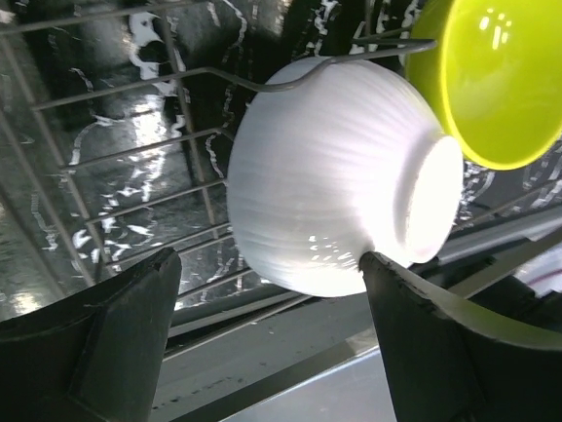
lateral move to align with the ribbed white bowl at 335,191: right: 2.3 centimeters
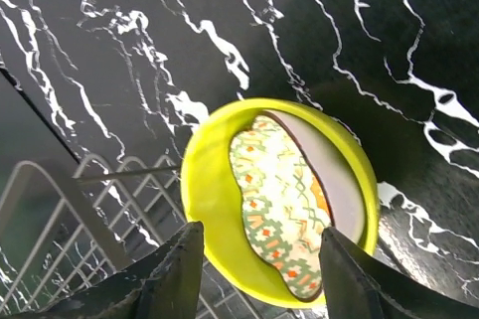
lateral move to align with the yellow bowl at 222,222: left: 2.3 centimeters
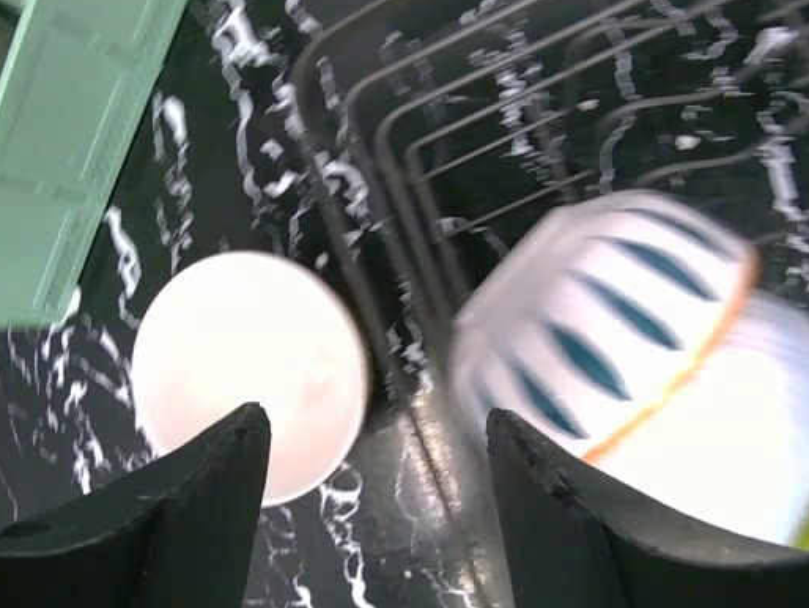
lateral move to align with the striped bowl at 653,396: right: 7.2 centimeters
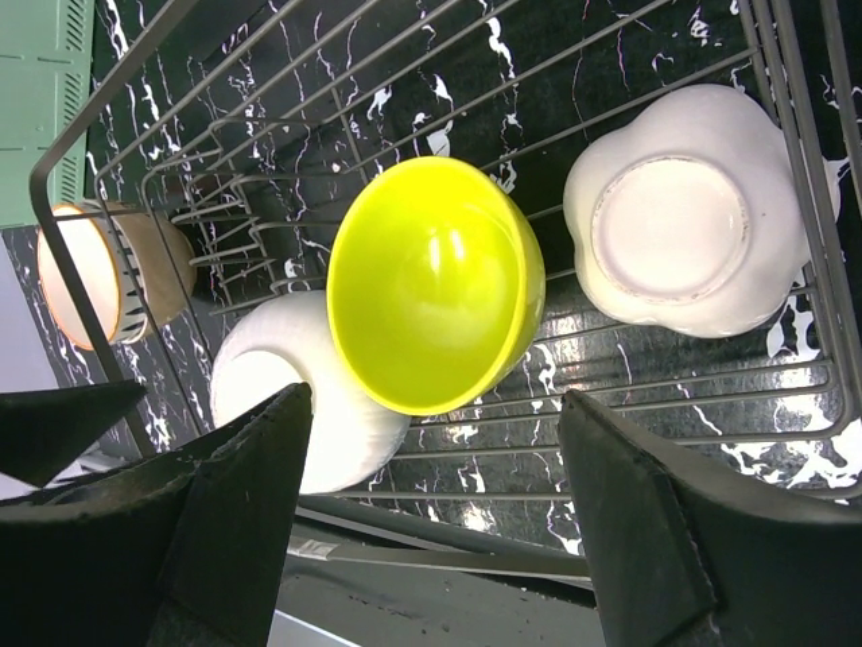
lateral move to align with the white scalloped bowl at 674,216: right: 8.4 centimeters
